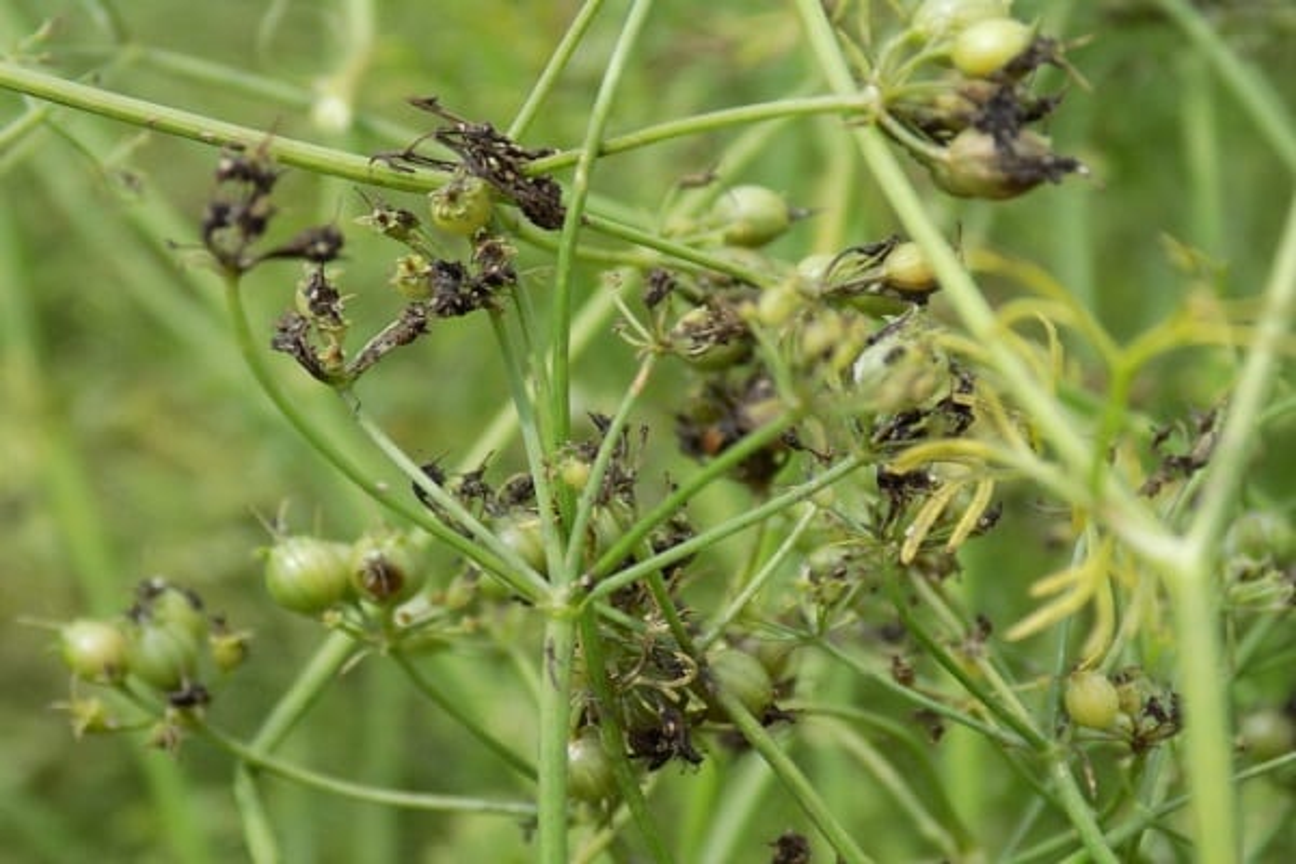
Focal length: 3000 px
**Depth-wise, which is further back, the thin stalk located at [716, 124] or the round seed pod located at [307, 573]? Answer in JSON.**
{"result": "round seed pod"}

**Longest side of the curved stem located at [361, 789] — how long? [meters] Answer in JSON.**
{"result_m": 0.02}

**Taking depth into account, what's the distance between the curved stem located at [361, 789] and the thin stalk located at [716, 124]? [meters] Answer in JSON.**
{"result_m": 0.05}

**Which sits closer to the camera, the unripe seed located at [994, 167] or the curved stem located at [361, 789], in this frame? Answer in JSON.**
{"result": "unripe seed"}

